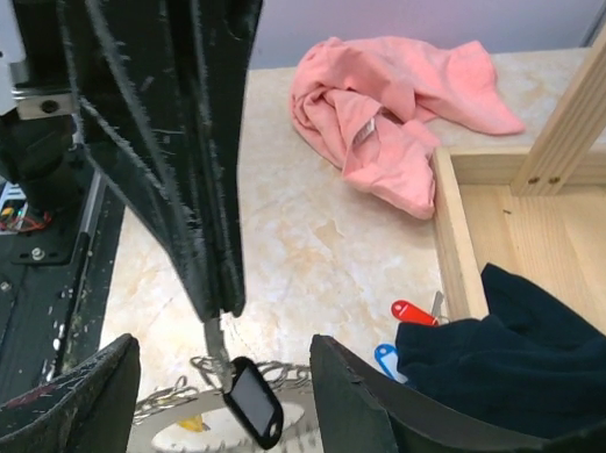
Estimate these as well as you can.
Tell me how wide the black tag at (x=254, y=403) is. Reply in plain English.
The black tag at (x=254, y=403) measures 1.7cm across.
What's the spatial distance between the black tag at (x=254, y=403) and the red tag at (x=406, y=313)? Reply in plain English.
The straight-line distance between the black tag at (x=254, y=403) and the red tag at (x=406, y=313) is 32.9cm.
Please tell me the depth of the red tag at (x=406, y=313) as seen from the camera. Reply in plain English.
The estimated depth of the red tag at (x=406, y=313) from the camera is 45.3cm.
